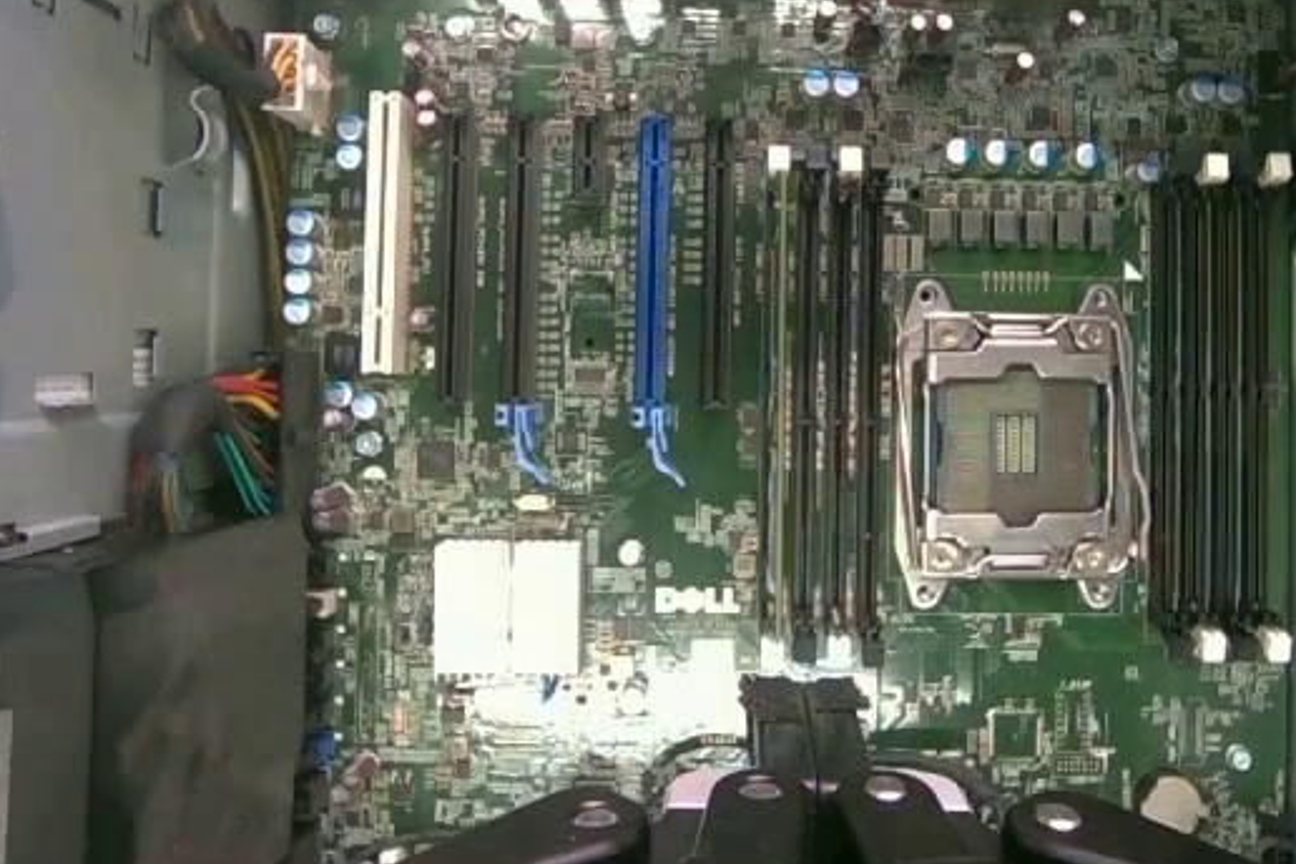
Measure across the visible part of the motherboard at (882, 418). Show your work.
Physical size ≈ 31.2 cm
Endpoints: (325, 432), (1282, 408)
Size in the image = √((1282 - 325)² + (432 - 408)²) = 957 px
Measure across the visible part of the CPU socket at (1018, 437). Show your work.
Physical size ≈ 8.5 cm
Endpoints: (1017, 316), (1021, 580)
Size in the image = √((1021 - 1017)² + (580 - 316)²) = 264 px
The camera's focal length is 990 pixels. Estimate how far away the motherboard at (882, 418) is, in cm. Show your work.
Distance from the camera = focal length × physical size / size in the image = 990 × 31.2 / 957 = 32.3 cm
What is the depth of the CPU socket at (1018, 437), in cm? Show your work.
Distance from the camera = focal length × physical size / size in the image = 990 × 8.5 / 264 = 31.9 cm
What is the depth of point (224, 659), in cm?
24.5
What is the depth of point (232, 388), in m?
0.274
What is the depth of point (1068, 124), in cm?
32.8
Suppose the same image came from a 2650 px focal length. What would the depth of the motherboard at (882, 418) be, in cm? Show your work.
Distance from the camera = focal length × physical size / size in the image = 2650 × 31.2 / 957 = 86.4 cm
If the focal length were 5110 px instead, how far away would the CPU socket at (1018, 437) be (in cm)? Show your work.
Distance from the camera = focal length × physical size / size in the image = 5110 × 8.5 / 264 = 164.5 cm
